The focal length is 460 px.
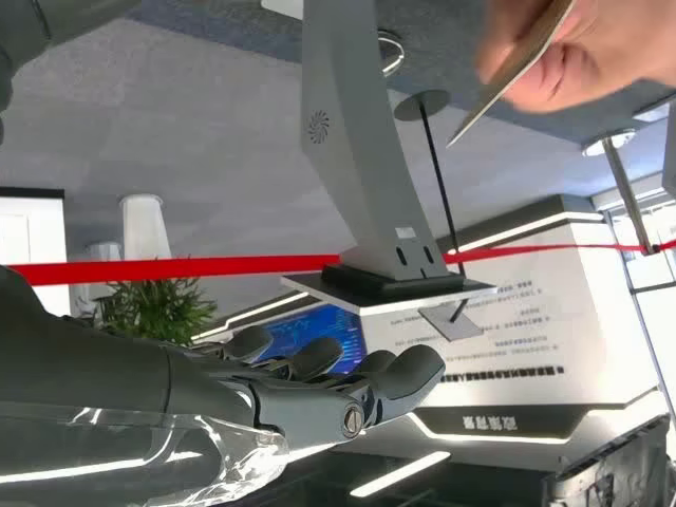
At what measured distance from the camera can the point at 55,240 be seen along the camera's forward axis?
1.985m

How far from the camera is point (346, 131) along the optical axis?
41.26 inches

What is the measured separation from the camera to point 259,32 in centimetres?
136.3

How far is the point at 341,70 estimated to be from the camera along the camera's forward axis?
1.090 m

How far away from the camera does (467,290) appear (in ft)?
3.234

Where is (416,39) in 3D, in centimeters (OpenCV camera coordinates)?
(25.2, -69.6, 150.8)

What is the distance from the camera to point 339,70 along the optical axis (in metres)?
1.087

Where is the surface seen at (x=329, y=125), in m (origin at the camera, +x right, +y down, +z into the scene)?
(-0.024, -0.306, 1.091)

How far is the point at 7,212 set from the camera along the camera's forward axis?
189.6 centimetres

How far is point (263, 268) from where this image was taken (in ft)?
3.594

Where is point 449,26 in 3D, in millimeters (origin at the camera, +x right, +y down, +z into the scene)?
(350, -719, 1478)

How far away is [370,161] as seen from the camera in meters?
1.062
